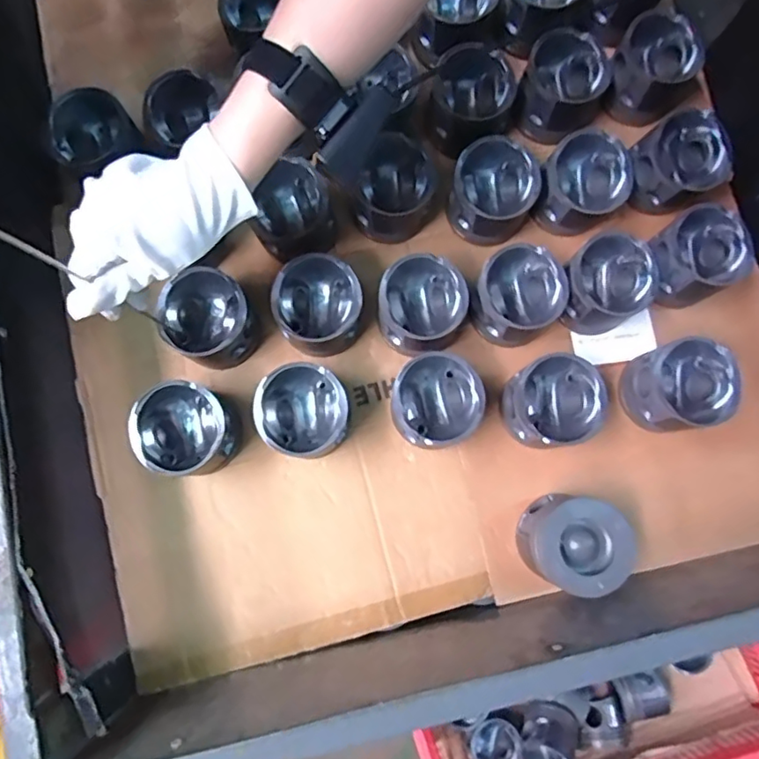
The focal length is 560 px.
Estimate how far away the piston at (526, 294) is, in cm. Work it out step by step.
Edges: (520, 242), (519, 346)
Actual size ≈ 10.6 cm
Size in pixels = √((520 − 519)² + (346 − 242)²) = 104 px
Distance from the camera = focal length × actual size / size in pixels = 560 × 10.6 / 104 = 57.1 cm
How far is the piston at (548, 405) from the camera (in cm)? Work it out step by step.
Edges: (501, 400), (609, 400)
Actual size ≈ 10.7 cm
Size in pixels = 609 − 501 = 108 px
Distance from the camera = focal length × actual size / size in pixels = 560 × 10.7 / 108 = 55.5 cm
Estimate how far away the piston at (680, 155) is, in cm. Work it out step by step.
Edges: (680, 110), (680, 208)
Actual size ≈ 10.3 cm
Size in pixels = 208 − 110 = 98 px
Distance from the camera = focal length × actual size / size in pixels = 560 × 10.3 / 98 = 58.9 cm
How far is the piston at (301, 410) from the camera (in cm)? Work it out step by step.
Edges: (252, 410), (350, 410)
Actual size ≈ 9.6 cm
Size in pixels = 350 − 252 = 98 px
Distance from the camera = focal length × actual size / size in pixels = 560 × 9.6 / 98 = 54.9 cm
